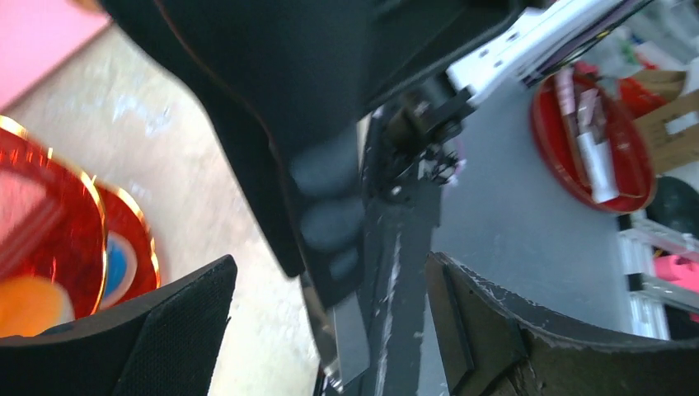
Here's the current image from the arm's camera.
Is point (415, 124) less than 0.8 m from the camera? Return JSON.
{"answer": true}
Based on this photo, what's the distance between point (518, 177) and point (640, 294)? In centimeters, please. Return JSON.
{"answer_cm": 29.1}
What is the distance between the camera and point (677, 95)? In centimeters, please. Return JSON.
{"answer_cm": 217.6}
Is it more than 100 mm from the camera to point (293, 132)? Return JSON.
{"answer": false}
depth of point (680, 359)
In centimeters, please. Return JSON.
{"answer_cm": 4.3}
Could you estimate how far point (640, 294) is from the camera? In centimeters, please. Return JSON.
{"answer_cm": 59.8}
